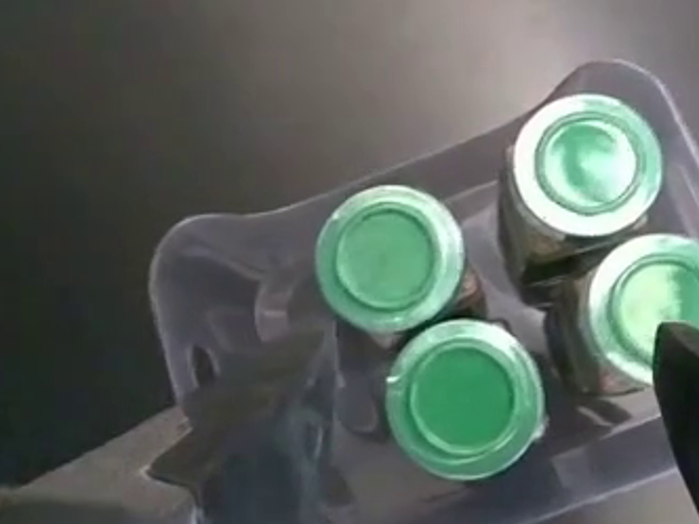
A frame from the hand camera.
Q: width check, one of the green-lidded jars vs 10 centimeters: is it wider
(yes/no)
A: no
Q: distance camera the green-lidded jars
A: 19.2 centimeters
